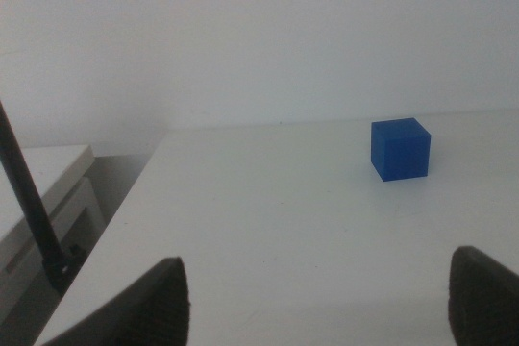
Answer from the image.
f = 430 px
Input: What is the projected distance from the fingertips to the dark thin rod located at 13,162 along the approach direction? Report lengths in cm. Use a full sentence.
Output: The gripper's remaining advance to be level with the dark thin rod located at 13,162 is 30 centimeters.
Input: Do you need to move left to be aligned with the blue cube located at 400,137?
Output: no
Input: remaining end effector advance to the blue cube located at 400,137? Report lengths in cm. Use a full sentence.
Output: The approach-axis offset between the TCP and the blue cube located at 400,137 is 34 centimeters.
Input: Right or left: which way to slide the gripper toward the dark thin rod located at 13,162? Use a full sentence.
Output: To center on the dark thin rod located at 13,162, the arm must translate left.
